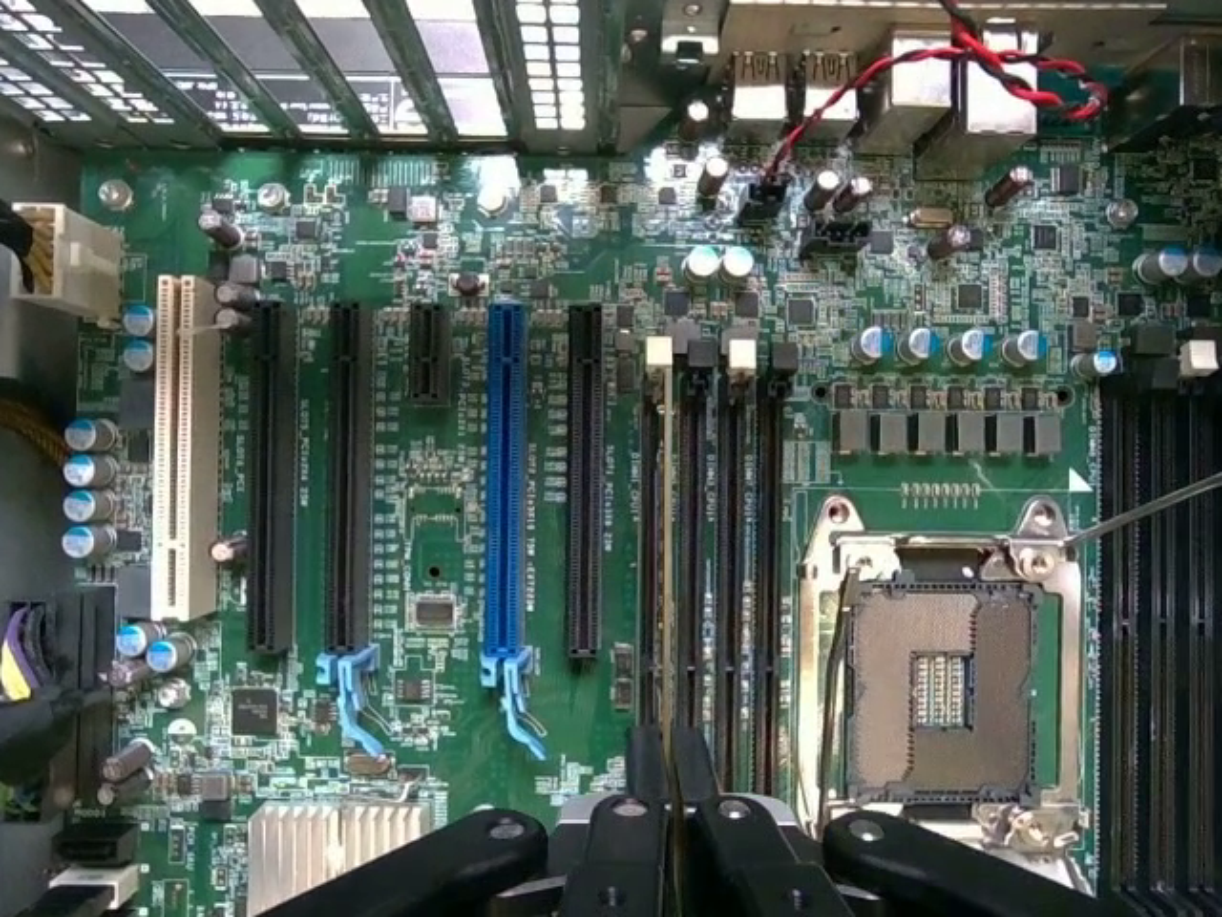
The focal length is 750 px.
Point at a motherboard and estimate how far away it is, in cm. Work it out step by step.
Position in the image: (485, 463)
Opposite edges: (65, 537), (1096, 515)
Apparent span = √((1096 − 65)² + (537 − 515)²) = 1031 px
Actual span ≈ 27.2 cm
Depth = focal length × actual span ÷ apparent span = 750 × 27.2 ÷ 1031 = 19.8 cm
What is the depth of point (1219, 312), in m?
0.205
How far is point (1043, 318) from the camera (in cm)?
20.4
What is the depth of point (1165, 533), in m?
0.200
